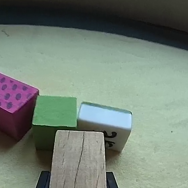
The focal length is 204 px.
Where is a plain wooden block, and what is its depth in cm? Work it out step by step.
Position in the image: (77, 181)
Edges: (49, 184), (106, 185)
Size in pixels = √((106 − 49)² + (185 − 184)²) = 57 px
Real size ≈ 2.9 cm
Depth = focal length × real size / size in pixels = 204 × 2.9 / 57 = 10.4 cm
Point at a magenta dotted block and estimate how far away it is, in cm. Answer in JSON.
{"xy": [0, 101], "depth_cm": 13.8}
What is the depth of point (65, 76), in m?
0.21
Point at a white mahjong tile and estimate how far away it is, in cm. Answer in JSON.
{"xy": [105, 123], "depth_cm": 13.6}
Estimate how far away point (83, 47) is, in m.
0.26
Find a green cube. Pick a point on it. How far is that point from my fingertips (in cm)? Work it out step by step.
Where the fingertips would meet: at (74, 176), depth ≈ 13.1 cm
Green cube: at (54, 120), depth ≈ 13.2 cm
Forward = object depth − fingertip depth = 13.2 − 13.1 = 0.1 cm
Right of the fingertips ≈ -1.3 cm
Down from the fingertips ≈ -3.7 cm
Total distance = √(forward² + right² + down²) = √(0.1² + (-1.3)² + (-3.7)²) = 3.9 cm
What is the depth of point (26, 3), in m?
0.35
